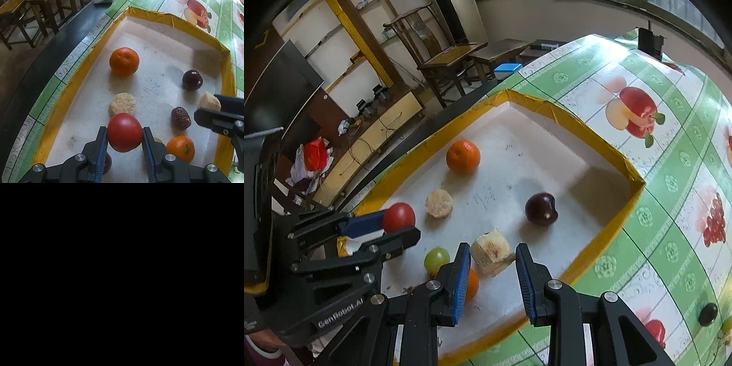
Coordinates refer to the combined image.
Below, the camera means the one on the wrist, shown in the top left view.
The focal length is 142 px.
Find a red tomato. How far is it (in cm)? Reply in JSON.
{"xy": [124, 131], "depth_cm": 10.5}
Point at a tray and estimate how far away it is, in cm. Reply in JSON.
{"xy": [225, 76], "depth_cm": 17.4}
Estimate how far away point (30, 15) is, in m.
1.226
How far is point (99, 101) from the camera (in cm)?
16.9
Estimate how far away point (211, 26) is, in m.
0.251
